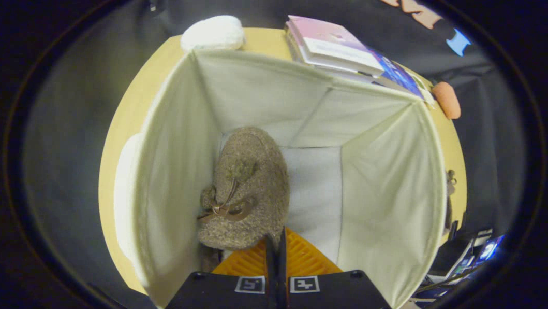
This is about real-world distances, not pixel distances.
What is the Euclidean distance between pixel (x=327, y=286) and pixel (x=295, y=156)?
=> 0.200 metres
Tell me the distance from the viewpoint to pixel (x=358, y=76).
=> 0.262 metres
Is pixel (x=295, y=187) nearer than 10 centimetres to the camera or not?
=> Nope
